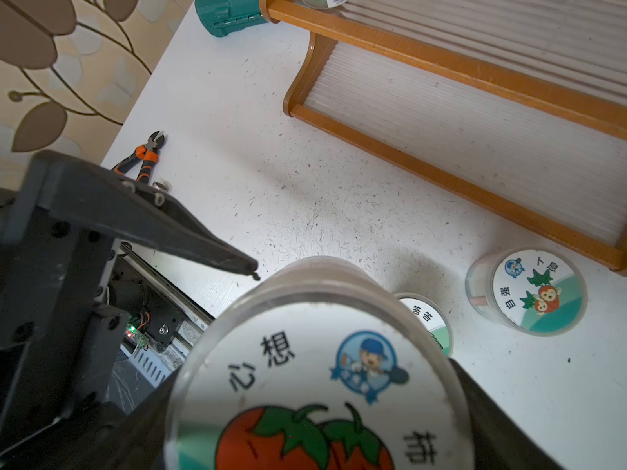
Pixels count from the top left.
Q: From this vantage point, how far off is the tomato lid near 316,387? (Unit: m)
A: Approx. 0.070 meters.
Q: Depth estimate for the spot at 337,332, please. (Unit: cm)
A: Approx. 7.1 centimeters.
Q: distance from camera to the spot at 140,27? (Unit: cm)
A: Approx. 54.2 centimeters.
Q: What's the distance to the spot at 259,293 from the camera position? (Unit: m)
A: Approx. 0.076 meters.
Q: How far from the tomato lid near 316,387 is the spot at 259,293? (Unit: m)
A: Approx. 0.028 meters.
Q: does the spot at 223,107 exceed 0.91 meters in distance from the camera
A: No.
